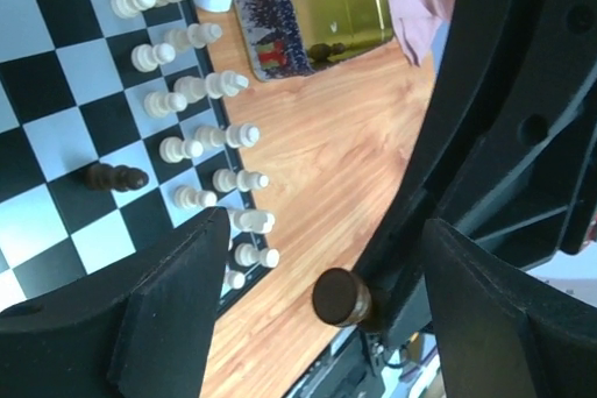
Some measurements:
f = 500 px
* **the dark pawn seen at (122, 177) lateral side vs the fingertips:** left
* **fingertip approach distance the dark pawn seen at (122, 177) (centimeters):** 7.7
